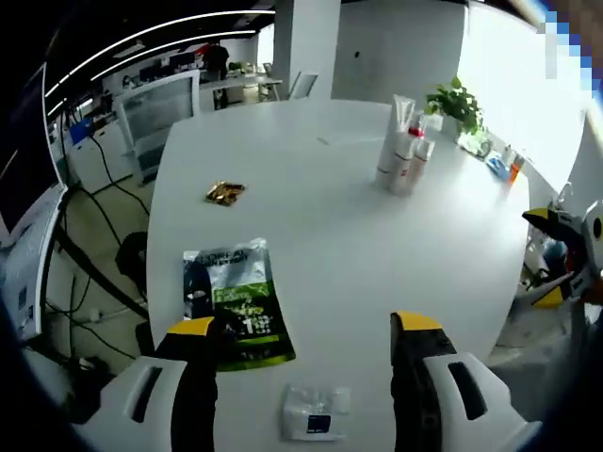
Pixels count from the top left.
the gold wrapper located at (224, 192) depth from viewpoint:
331mm
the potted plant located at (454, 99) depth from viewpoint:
689mm
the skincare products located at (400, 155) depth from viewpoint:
304mm
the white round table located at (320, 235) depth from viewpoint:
279mm
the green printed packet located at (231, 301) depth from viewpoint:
199mm
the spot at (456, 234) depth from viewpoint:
303mm
